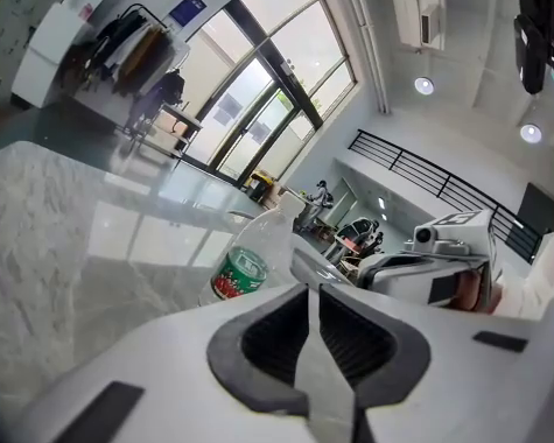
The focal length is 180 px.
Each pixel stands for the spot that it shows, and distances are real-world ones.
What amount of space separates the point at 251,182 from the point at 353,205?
10.754 ft

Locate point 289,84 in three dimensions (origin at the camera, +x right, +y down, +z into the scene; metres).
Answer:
(0.160, -2.750, 2.924)

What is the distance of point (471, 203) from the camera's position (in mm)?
2177

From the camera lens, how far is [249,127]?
10.540 feet

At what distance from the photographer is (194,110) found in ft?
8.43

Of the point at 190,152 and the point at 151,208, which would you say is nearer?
the point at 151,208

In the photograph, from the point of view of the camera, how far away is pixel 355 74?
10.800ft

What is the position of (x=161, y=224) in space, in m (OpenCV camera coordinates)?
(-0.258, 0.012, 0.374)

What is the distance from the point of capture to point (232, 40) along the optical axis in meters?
2.02

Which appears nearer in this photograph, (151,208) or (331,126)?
(151,208)

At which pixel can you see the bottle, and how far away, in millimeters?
(244, 271), 219 millimeters

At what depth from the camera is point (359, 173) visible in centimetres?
380.0

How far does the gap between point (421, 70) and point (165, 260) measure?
5198mm

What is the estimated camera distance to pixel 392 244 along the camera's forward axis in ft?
14.35

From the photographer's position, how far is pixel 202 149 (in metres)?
3.10

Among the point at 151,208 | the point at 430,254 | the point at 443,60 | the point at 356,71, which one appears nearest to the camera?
the point at 430,254

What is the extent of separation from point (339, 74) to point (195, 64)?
3.30 metres

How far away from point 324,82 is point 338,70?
1.863 ft
